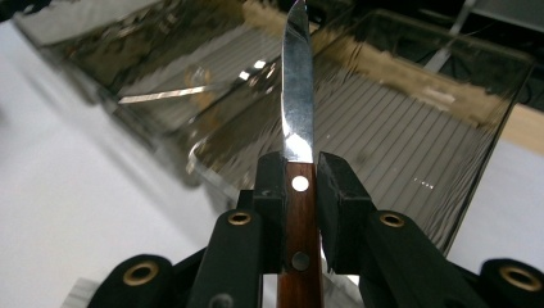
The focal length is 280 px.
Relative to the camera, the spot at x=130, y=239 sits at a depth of 22.8 centimetres.
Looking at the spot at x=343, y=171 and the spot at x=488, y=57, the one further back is the spot at x=488, y=57.
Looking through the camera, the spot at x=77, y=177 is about 26.6 centimetres away.
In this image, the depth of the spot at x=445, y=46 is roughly 27.1 centimetres.
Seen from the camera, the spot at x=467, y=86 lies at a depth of 27.8 centimetres.
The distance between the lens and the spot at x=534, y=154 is 26.4 centimetres.
